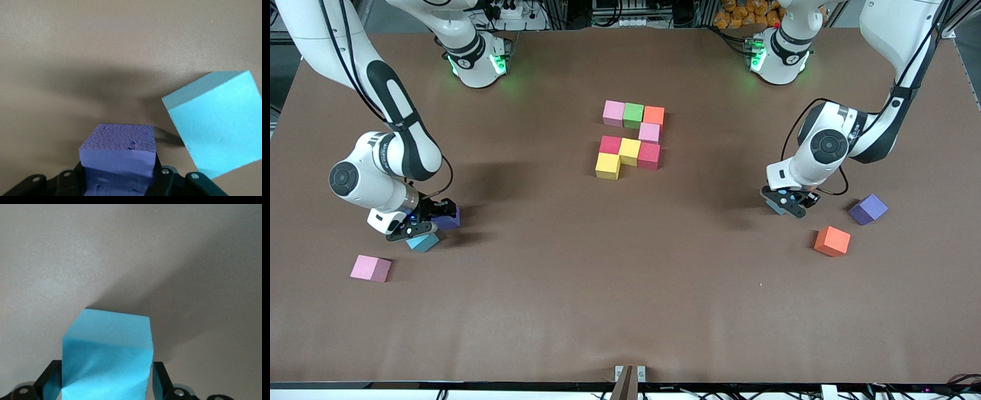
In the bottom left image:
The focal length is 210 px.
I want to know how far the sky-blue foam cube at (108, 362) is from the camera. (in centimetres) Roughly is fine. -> 14 cm
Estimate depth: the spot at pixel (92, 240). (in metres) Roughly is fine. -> 0.17 m
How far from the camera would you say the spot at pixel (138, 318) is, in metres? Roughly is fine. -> 0.18 m
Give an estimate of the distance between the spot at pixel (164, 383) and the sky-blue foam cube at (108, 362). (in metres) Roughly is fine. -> 0.04 m
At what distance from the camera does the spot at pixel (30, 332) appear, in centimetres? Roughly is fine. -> 20 cm
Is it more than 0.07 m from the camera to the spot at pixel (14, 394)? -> yes
